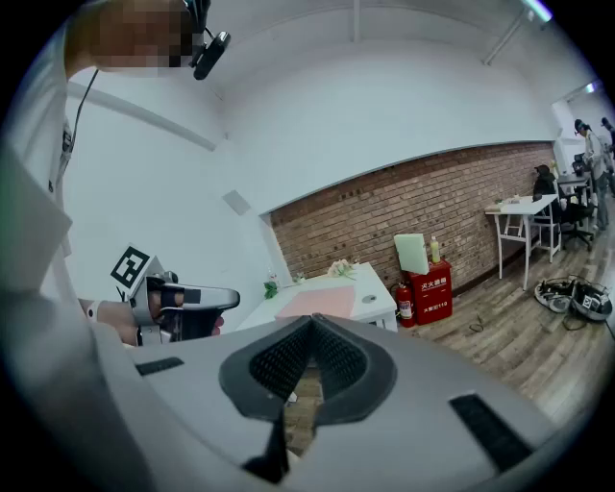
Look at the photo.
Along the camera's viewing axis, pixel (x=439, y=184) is 102.8 centimeters out.
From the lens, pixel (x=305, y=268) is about 138.0 centimeters away.
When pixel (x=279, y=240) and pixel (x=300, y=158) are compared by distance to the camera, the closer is pixel (x=300, y=158).
